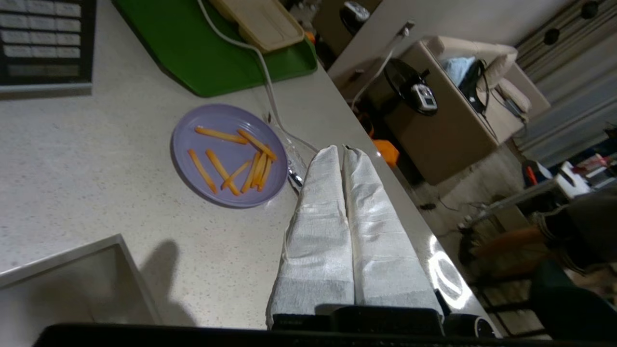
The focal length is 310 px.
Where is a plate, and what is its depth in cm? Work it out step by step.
Position in the image: (193, 135)
Endpoints: (179, 121), (278, 192)
Span in the image = sqrt((278 - 179)**2 + (192 - 121)**2) = 122 px
True span ~ 18.7 cm
Depth = focal length * true span / span in the image = 310 * 18.7 / 122 = 47.5 cm
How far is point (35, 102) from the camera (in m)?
0.405
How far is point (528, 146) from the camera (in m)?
2.102
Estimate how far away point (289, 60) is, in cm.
68.0
